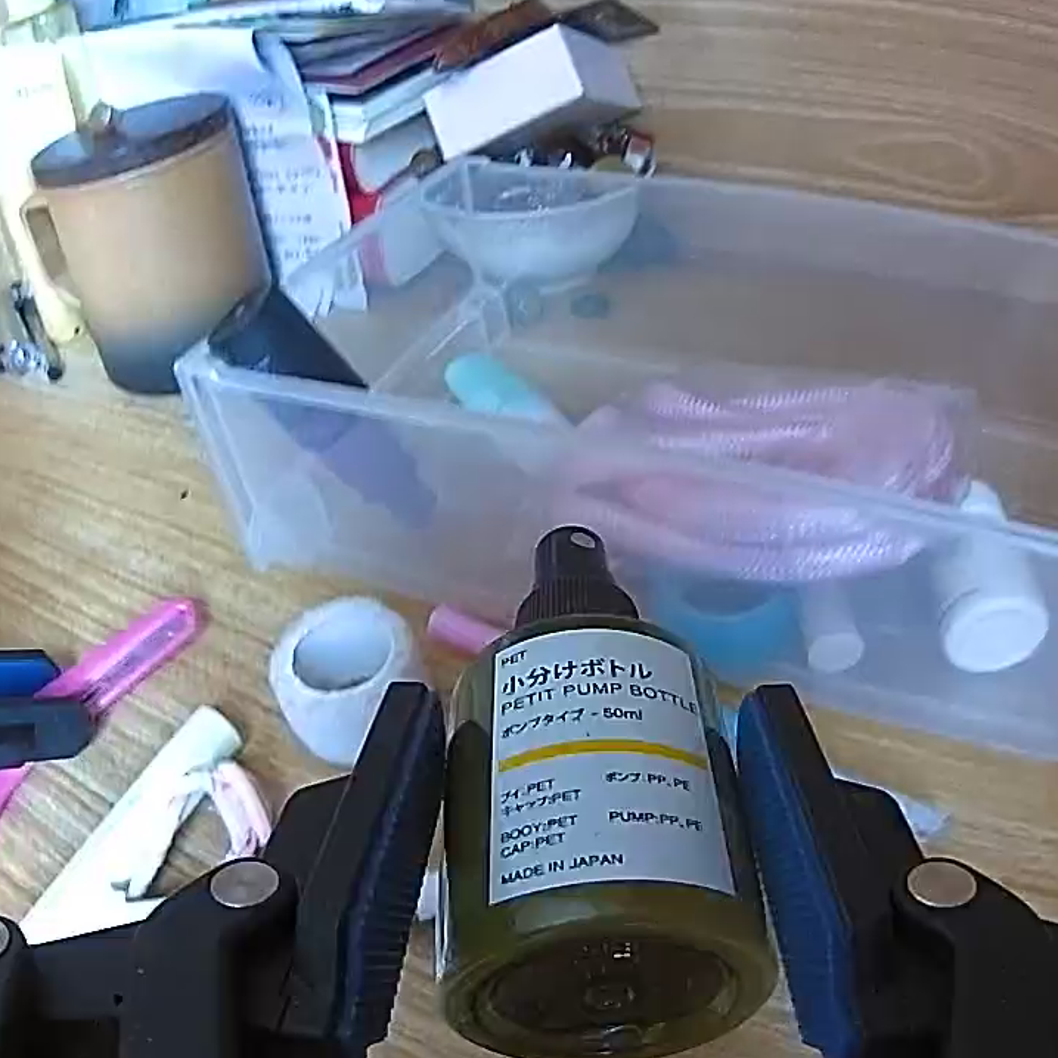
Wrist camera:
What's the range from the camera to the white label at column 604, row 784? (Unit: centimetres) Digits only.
9.8
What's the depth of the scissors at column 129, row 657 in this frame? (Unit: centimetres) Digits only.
24.3
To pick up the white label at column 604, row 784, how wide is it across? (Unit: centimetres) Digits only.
2.5
